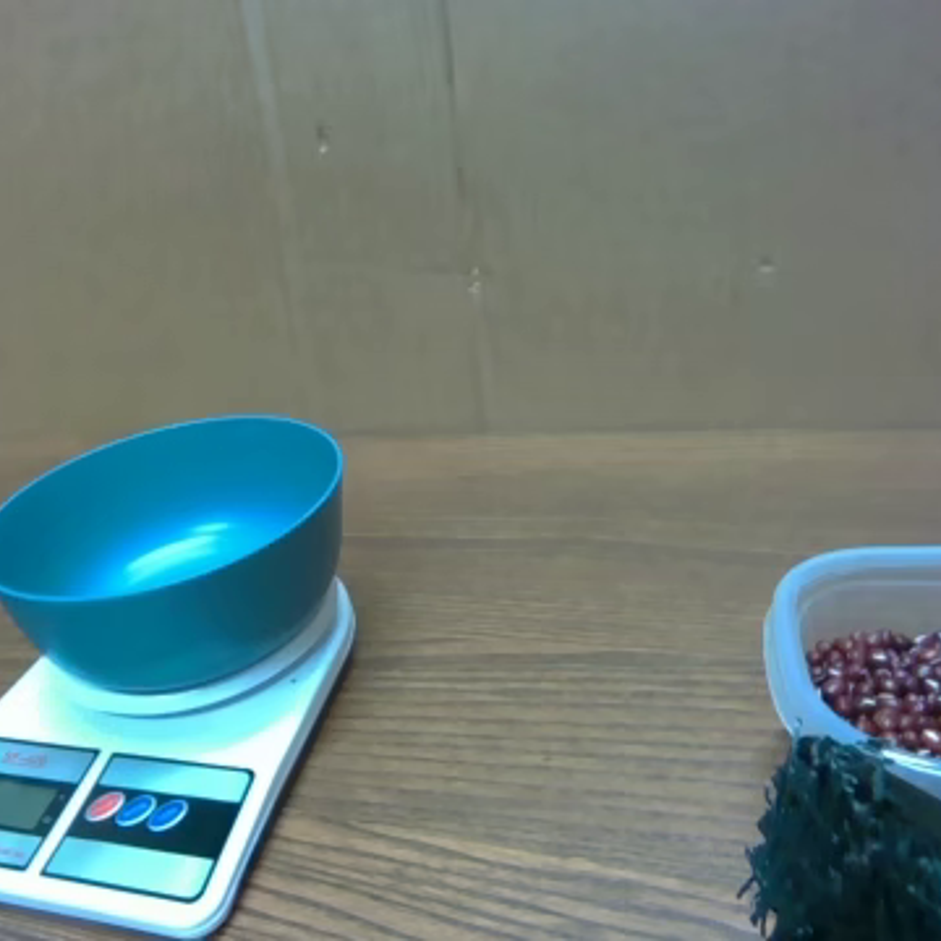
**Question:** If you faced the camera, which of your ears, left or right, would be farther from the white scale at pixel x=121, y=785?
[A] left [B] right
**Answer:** A

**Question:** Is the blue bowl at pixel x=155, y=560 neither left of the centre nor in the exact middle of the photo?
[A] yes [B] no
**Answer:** B

